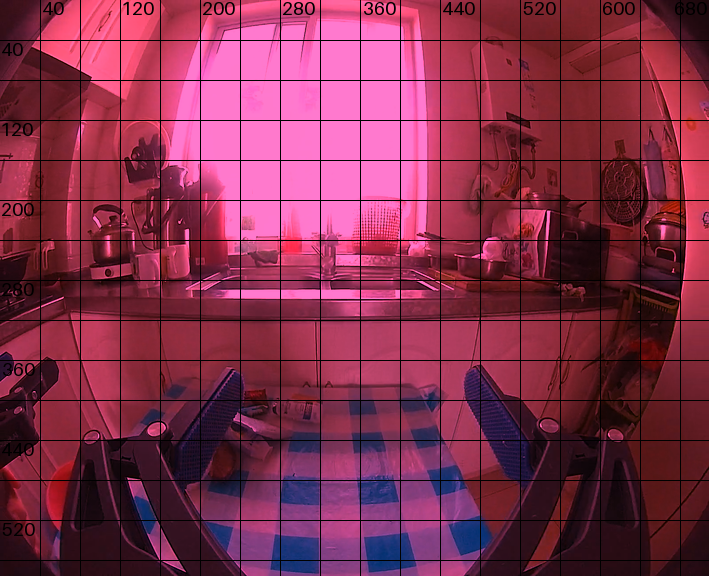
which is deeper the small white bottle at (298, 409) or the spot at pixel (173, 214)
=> the spot at pixel (173, 214)
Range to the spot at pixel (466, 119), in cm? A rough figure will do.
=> about 101 cm
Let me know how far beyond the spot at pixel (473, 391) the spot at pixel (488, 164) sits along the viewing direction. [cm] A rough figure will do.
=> about 96 cm
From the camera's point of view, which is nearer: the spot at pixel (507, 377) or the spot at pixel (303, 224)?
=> the spot at pixel (507, 377)
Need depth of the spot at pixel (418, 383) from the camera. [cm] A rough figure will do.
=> about 66 cm
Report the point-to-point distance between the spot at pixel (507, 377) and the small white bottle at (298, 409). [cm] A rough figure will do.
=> about 60 cm
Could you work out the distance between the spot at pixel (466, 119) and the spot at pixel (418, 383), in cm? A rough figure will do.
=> about 115 cm
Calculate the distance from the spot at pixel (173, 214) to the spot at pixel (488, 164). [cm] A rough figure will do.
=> about 135 cm
